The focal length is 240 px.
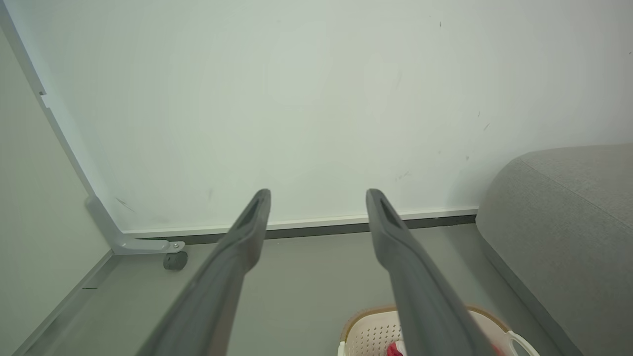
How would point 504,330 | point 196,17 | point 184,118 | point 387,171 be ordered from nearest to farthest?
point 504,330
point 196,17
point 184,118
point 387,171

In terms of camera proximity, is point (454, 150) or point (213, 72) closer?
point (213, 72)

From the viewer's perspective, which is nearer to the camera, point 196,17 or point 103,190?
point 196,17

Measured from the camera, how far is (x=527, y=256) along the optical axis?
0.481 meters

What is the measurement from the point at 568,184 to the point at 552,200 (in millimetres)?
40

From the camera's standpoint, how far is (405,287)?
7.3cm

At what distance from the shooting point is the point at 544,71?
0.569m

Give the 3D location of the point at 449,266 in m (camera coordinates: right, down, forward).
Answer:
(0.365, 0.221, 0.660)

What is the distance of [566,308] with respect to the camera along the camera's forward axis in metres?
0.402

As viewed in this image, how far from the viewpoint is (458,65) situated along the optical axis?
0.551m

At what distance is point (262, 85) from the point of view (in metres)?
0.543

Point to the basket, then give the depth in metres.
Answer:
(365, 331), 0.438 metres

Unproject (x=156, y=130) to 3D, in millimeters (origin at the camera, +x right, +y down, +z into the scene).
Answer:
(-400, -140, 571)

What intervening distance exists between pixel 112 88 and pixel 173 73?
5.94 inches

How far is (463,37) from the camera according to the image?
52.2 cm

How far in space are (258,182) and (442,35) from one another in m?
0.567

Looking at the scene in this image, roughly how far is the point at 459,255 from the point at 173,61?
2.915ft

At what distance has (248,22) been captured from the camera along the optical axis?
48.1 centimetres
